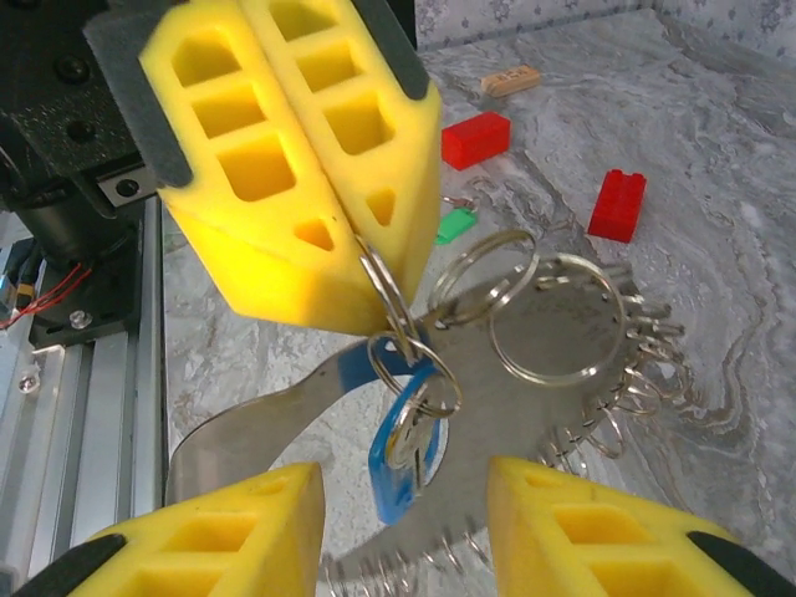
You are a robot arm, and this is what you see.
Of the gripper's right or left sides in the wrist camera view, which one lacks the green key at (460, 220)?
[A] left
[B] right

[A] left

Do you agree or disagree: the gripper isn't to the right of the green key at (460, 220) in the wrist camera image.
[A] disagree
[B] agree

[B] agree

